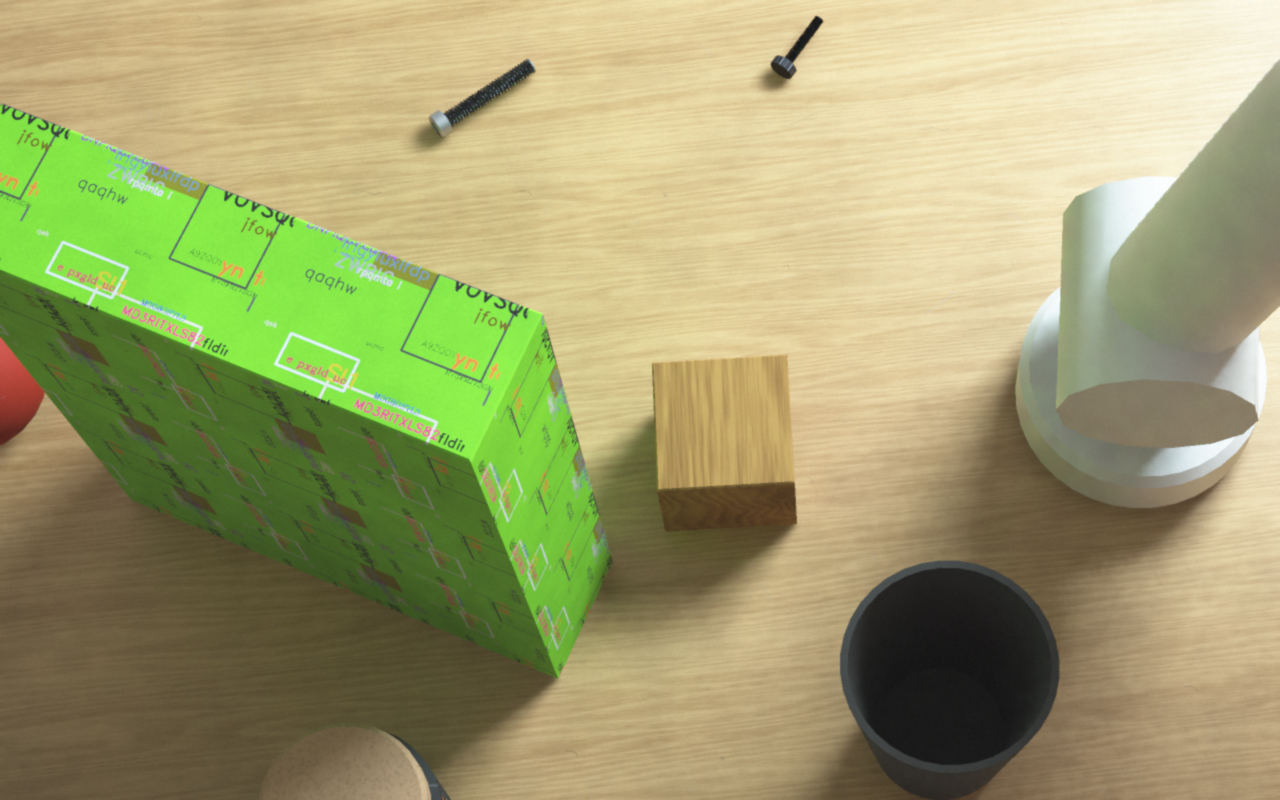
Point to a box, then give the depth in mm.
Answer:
(302, 392), 891 mm

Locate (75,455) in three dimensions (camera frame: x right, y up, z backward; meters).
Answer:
(-0.253, -0.025, -1.199)

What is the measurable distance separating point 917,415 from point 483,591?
0.23m

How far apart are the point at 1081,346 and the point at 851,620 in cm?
14.3

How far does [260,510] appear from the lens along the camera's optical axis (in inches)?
42.96

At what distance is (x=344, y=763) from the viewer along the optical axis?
103.9 centimetres

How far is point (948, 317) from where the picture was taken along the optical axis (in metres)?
1.19

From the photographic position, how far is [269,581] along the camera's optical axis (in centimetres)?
117.2

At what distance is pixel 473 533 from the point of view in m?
0.97

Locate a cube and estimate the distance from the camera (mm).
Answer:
[724,443], 1118 mm

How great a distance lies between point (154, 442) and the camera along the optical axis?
41.68 inches

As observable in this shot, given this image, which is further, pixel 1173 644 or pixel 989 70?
pixel 989 70

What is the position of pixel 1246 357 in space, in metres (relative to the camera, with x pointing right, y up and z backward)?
(0.238, 0.017, -1.050)

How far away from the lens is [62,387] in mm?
1039

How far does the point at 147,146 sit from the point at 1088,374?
466mm

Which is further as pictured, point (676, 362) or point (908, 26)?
point (908, 26)

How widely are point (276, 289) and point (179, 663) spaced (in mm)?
309

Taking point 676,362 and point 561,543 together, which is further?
point 676,362

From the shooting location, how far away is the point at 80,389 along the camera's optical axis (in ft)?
3.37
